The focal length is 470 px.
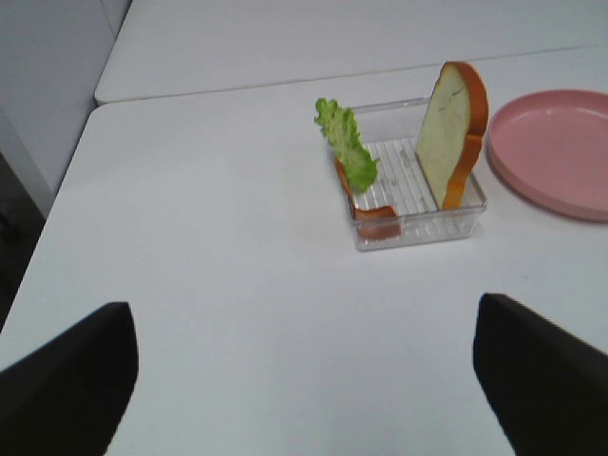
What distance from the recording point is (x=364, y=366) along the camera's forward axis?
399 mm

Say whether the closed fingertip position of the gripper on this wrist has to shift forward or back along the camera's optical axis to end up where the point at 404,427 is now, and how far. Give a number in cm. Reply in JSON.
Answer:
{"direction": "forward", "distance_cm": 24.3}

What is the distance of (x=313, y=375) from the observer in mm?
396

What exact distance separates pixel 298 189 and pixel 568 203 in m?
0.284

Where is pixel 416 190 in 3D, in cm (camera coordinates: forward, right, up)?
(54.0, 13.1, 1.9)

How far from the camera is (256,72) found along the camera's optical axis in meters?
0.747

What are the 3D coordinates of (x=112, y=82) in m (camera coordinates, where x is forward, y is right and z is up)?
(0.756, -0.304, 0.200)

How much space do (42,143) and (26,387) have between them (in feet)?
1.897

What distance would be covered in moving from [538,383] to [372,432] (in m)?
0.302

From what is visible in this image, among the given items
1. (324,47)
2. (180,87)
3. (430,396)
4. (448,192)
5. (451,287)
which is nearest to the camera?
(430,396)

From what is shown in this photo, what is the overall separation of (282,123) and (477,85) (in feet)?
0.927

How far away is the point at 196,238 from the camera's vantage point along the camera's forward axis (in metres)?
0.511

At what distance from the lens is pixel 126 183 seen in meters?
0.582

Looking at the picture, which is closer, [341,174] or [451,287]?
[451,287]

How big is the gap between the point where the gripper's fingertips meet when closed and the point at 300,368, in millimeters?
300

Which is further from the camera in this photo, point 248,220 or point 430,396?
point 248,220

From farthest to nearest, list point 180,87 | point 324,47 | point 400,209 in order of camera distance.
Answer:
point 324,47 > point 180,87 > point 400,209

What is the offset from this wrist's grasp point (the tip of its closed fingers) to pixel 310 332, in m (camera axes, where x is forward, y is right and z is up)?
(0.304, 0.007, -0.081)

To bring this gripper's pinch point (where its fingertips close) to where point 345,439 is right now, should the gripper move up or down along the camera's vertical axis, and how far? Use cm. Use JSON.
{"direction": "down", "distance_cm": 14.5}

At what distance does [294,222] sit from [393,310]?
14.7 cm

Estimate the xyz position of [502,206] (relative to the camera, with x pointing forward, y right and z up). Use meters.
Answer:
(0.515, 0.218, 0.001)

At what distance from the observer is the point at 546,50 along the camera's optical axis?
0.728 meters

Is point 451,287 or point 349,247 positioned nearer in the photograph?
point 451,287

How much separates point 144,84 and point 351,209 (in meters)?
0.455

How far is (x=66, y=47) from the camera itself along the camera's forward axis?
0.666m

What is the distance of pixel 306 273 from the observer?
18.50 inches

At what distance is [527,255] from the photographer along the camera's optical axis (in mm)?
469
